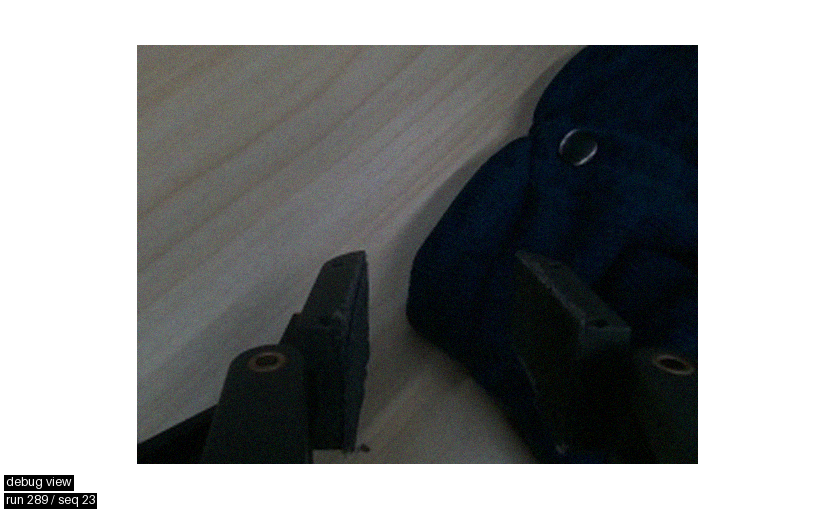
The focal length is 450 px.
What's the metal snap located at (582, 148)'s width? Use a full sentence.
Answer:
The metal snap located at (582, 148) has a width of 12 mm.
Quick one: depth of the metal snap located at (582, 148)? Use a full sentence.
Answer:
Seen from the camera, the metal snap located at (582, 148) lies at a depth of 147 mm.
